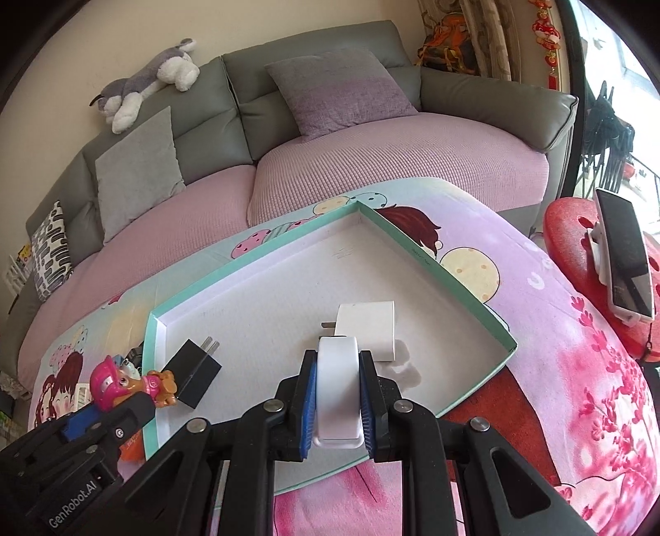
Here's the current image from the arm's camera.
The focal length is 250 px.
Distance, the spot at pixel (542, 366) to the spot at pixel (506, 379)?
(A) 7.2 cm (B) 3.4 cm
B
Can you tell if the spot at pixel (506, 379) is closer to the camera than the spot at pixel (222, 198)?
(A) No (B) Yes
B
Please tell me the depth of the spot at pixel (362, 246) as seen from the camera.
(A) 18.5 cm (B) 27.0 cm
B
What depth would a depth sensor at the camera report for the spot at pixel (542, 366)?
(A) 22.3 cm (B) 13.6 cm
B
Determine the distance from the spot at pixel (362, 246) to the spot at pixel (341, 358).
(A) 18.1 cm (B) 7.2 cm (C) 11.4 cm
A
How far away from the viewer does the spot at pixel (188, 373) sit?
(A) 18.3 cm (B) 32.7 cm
A
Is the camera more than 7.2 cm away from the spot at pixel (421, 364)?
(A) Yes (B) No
A
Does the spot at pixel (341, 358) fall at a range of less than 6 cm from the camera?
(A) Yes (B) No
B
